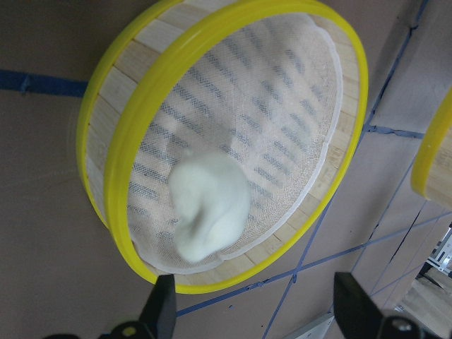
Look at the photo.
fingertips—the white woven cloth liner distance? Approximately 0.137 metres
